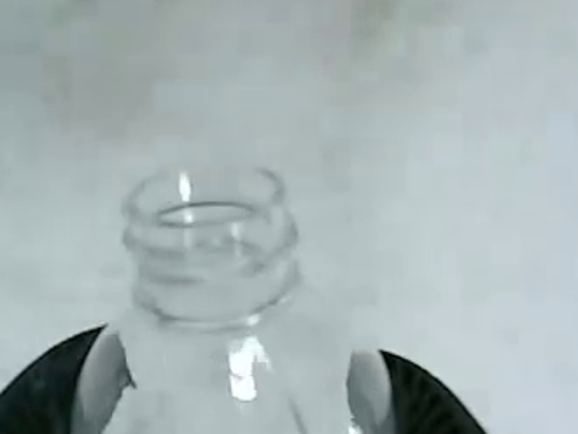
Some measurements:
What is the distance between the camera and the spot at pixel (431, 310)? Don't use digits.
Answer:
One hundred ninety-one millimetres
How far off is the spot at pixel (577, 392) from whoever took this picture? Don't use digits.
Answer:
Two hundred seven millimetres
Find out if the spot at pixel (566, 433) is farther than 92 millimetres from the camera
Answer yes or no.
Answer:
Yes
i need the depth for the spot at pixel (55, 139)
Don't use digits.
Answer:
One hundred fifty-nine millimetres
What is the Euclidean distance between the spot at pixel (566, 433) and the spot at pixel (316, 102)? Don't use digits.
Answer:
One hundred fourteen millimetres
